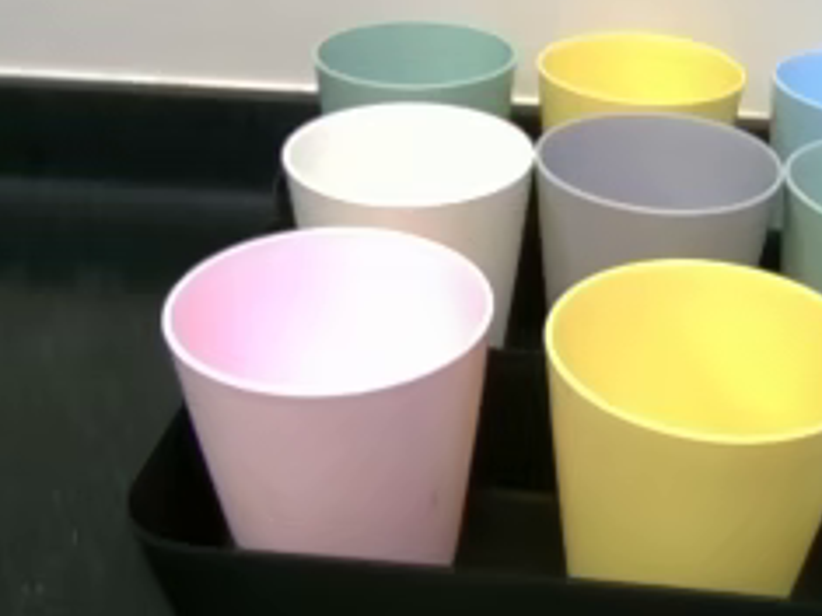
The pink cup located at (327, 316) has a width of 6.7 cm.
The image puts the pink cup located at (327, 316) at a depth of 30.1 cm.
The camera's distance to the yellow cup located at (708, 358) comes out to 30.4 cm.
